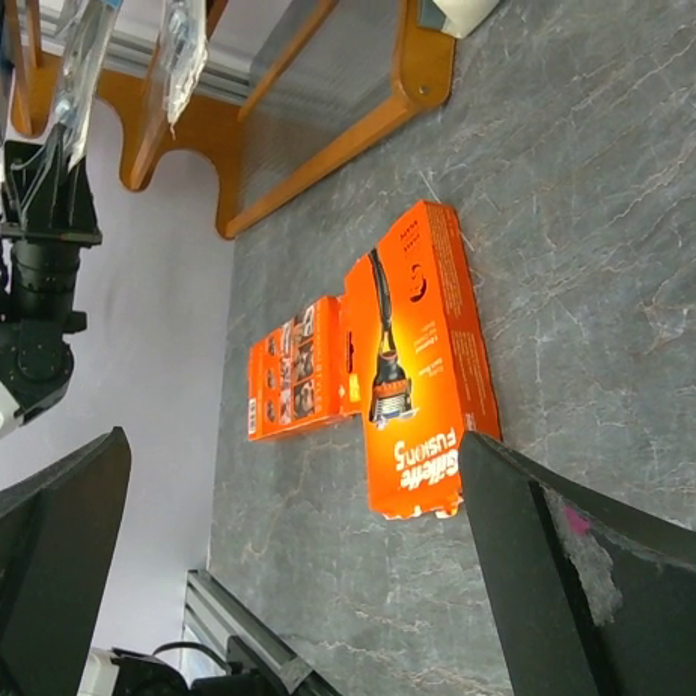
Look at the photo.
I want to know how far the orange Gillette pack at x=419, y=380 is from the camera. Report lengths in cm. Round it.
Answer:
Its depth is about 35 cm.
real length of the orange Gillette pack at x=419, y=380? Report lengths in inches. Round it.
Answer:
I'd guess 7 in.
